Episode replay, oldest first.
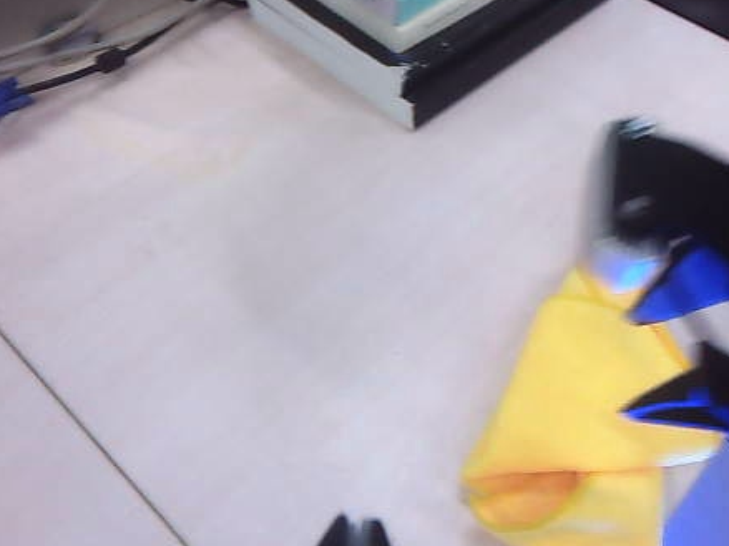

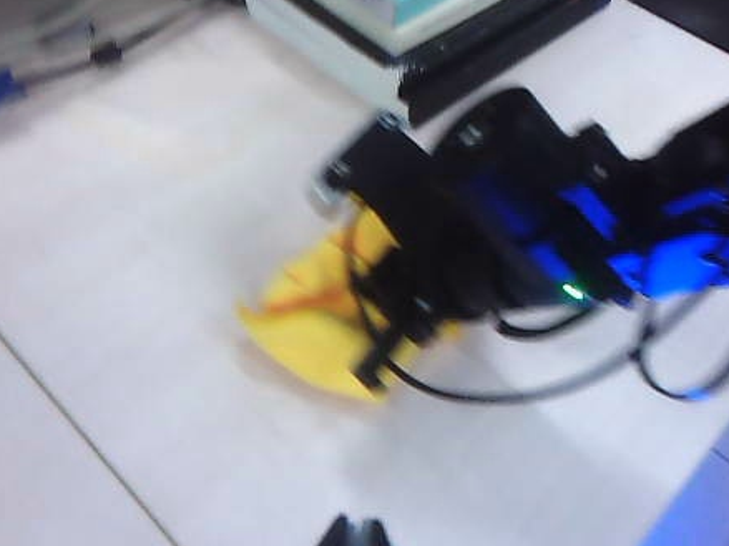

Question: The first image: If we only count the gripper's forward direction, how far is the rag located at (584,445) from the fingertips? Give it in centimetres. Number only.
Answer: 24.6

